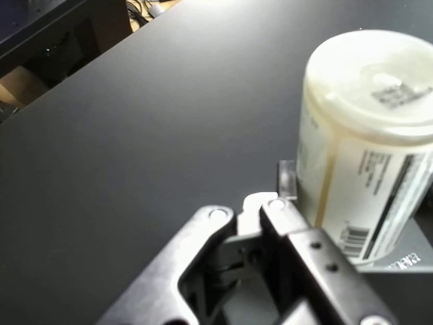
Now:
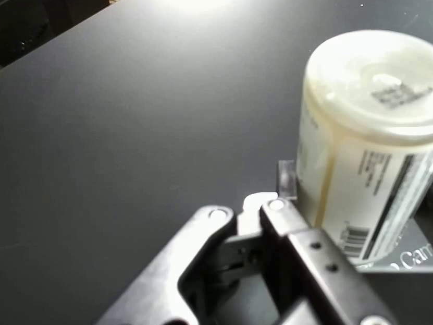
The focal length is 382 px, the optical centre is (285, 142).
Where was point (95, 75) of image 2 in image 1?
[121, 100]
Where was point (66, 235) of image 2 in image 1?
[101, 242]
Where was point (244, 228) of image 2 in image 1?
on the gripper
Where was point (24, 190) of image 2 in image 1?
[65, 203]
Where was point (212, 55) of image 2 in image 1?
[223, 79]
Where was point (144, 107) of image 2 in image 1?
[163, 129]
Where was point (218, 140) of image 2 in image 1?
[227, 159]
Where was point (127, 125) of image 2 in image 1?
[149, 146]
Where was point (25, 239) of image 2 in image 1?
[68, 245]
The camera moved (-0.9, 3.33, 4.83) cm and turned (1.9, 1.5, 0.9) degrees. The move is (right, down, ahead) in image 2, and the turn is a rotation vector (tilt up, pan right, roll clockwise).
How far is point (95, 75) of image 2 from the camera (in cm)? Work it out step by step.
In image 1: (121, 100)
Lens distortion: small
Corrected for the turn = (121, 100) rotated by (-1.9, -1.5, -0.9) degrees = (109, 115)
Parallax in y = 115 - 75 = 40 px
Pixels from centre = 115 - 142 = -27 px
Depth = (focal length × move down - pixels from centre × move ahead) / parallax = (382 × 3.33 - (-27) × 4.83) / 40 = (1272.06 - (-130.41)) / 40 = 1402.47 / 40 = 35.1 cm
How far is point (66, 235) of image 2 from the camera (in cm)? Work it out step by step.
In image 1: (101, 242)
Lens distortion: small
Corrected for the turn = (101, 242) rotated by (-1.9, -1.5, -0.9) degrees = (88, 260)
Parallax in y = 260 - 235 = 25 px
Pixels from centre = 260 - 142 = 118 px
Depth = (focal length × move down - pixels from centre × move ahead) / parallax = (382 × 3.33 - 118 × 4.83) / 25 = (1272.06 - 569.94) / 25 = 702.12 / 25 = 28.1 cm
